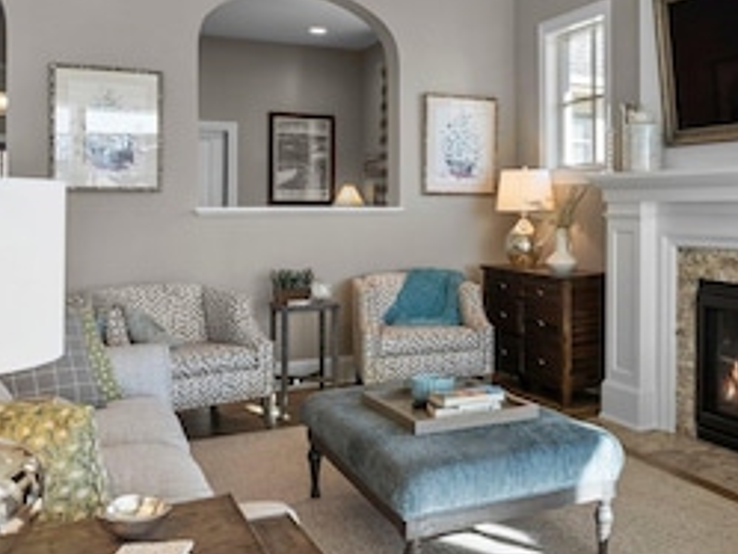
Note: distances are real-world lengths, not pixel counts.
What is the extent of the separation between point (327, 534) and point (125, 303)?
2.37 meters

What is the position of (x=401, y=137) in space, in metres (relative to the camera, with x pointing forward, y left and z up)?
(6.01, -0.24, 0.93)

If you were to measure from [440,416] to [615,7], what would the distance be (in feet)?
10.2

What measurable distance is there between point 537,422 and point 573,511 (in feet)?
1.99

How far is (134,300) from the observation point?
5.34 metres

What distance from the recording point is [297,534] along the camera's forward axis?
168cm

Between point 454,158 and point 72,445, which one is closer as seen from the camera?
point 72,445

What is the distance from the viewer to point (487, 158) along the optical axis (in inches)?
243

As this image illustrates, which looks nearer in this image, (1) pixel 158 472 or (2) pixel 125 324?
(1) pixel 158 472

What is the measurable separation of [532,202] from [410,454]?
314cm

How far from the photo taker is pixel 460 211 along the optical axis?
6.18 metres

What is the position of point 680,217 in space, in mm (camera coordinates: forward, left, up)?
(4311, -1586, 299)

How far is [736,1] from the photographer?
12.3 feet

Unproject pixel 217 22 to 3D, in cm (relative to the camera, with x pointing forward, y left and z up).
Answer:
(821, 125, 225)

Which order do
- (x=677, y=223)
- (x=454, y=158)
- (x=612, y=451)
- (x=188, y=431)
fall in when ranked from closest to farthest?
(x=612, y=451) < (x=677, y=223) < (x=188, y=431) < (x=454, y=158)

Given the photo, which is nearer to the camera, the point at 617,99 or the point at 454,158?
the point at 617,99

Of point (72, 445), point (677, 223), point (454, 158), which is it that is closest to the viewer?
point (72, 445)

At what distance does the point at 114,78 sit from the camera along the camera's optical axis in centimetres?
543

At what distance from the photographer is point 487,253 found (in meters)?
6.27

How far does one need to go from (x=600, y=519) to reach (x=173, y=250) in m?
3.51

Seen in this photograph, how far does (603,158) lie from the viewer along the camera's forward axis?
5312mm

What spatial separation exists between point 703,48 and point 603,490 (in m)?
2.35

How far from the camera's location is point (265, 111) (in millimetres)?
9018
